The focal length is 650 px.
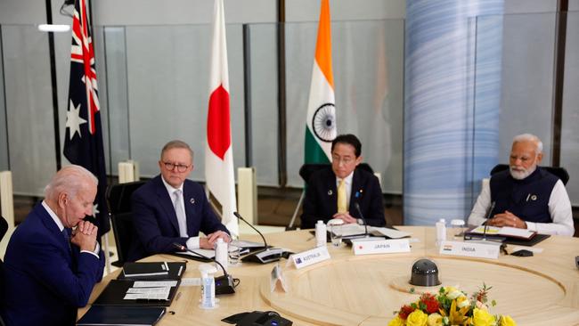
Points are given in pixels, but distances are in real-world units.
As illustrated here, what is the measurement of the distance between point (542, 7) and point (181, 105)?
389cm

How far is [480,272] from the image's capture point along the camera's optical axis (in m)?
3.32

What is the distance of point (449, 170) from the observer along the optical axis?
5.95m

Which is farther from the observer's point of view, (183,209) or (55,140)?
(55,140)

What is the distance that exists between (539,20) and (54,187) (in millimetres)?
4467

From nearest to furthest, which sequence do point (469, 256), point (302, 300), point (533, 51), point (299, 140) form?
point (302, 300) < point (469, 256) < point (533, 51) < point (299, 140)

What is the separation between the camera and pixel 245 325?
2453mm

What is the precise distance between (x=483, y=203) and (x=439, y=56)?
62.5 inches

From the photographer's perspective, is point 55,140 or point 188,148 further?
point 55,140

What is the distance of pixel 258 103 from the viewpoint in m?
6.92

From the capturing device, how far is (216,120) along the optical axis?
5879 millimetres

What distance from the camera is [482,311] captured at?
5.97 feet

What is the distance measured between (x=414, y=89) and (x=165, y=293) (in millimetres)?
3800

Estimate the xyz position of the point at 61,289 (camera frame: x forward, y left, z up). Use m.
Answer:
(2.68, 0.94, -0.52)

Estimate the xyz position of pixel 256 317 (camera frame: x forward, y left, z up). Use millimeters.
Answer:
(2523, 126, -599)

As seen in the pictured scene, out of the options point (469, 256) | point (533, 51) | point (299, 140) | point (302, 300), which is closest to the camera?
point (302, 300)

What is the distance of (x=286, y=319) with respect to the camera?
2543mm

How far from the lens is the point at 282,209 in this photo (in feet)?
23.4

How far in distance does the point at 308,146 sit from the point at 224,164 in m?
0.89

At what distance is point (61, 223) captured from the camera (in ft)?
9.30

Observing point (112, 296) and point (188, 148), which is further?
point (188, 148)

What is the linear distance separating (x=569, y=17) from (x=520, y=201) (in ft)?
6.66

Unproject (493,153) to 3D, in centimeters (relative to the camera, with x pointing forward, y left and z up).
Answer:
(587, -184, 8)
